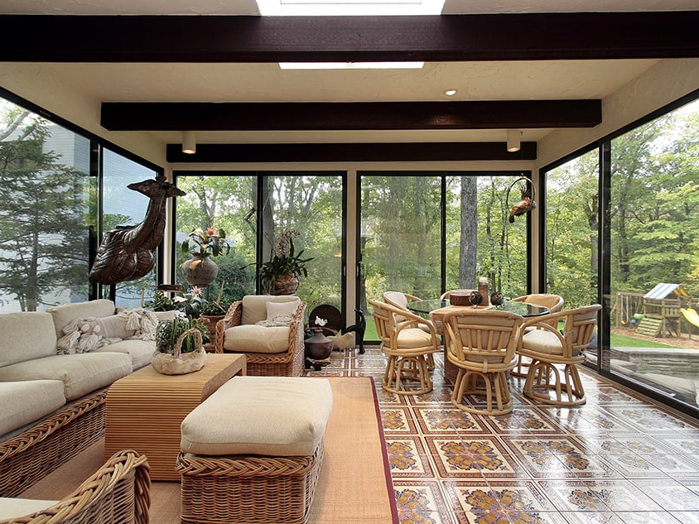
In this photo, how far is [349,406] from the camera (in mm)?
3305

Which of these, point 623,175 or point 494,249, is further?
point 494,249

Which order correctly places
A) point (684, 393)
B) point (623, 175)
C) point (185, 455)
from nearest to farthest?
point (185, 455)
point (684, 393)
point (623, 175)

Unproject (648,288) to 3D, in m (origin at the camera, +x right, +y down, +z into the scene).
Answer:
(2.68, 0.24, 3.56)

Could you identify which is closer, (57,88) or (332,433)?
(332,433)

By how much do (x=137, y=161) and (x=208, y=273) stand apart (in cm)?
173

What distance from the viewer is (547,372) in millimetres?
3606

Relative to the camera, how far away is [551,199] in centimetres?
533

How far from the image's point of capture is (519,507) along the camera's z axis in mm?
1959

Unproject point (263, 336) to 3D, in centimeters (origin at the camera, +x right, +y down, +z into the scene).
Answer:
(-83, 72, 379)

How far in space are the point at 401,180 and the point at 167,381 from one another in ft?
14.8

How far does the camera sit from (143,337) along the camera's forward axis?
140 inches

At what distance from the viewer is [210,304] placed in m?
5.10

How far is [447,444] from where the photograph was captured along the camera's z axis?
104 inches

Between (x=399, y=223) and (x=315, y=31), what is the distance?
11.6ft

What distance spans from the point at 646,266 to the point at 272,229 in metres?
4.50

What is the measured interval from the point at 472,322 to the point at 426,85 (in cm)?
225

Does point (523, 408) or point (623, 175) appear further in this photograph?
point (623, 175)

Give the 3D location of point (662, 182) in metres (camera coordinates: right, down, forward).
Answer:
(2.70, -0.69, 3.44)

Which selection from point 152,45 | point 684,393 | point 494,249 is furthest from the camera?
point 494,249

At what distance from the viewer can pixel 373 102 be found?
4.14 meters

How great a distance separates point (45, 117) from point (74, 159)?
47cm

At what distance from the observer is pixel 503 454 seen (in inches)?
98.5
